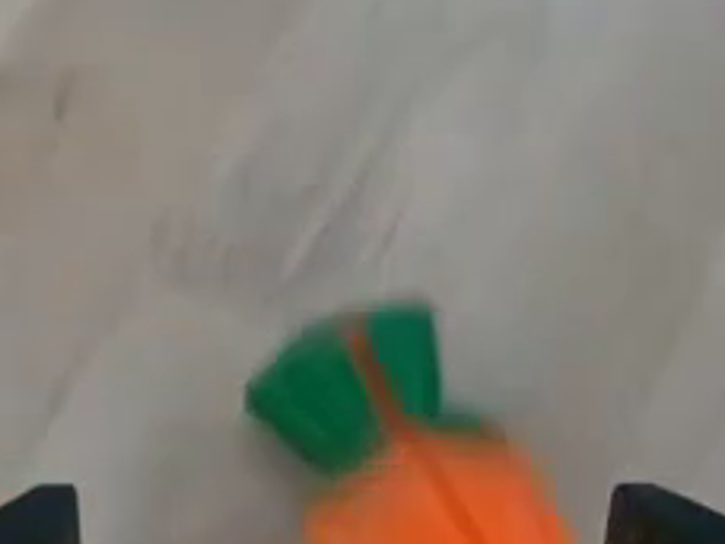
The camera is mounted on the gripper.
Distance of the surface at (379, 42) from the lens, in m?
0.210 meters
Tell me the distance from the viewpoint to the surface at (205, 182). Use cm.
19.8 centimeters
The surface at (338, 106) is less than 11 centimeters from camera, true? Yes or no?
no
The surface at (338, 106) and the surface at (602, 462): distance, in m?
0.084 meters
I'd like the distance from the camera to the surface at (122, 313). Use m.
0.189 meters
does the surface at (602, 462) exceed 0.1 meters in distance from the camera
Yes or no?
yes
